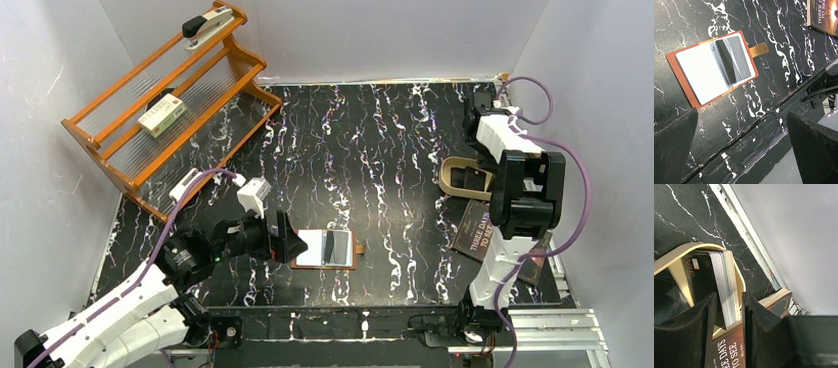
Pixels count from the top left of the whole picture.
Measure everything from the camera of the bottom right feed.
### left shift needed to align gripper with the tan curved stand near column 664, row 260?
yes

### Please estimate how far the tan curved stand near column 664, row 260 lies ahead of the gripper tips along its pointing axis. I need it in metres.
about 0.022 m

